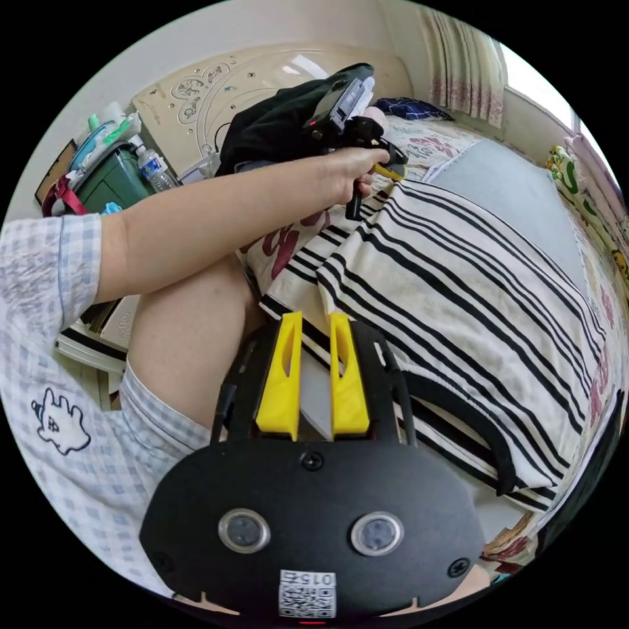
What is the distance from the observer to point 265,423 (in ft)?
0.198

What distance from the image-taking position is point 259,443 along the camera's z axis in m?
0.048

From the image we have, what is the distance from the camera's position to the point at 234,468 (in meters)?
0.041

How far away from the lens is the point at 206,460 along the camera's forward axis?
0.137ft

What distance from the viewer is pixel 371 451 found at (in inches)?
1.77

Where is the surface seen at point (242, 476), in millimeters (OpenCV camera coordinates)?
(-20, 45, 39)

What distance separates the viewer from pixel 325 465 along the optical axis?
0.043 m

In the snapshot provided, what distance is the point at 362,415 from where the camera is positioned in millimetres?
61

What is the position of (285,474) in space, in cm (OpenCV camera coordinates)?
(-0.7, 4.3, 4.1)

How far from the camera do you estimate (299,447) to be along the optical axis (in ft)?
0.157

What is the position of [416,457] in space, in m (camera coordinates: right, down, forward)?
(0.032, 0.042, 0.042)

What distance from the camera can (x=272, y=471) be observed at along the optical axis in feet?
0.136
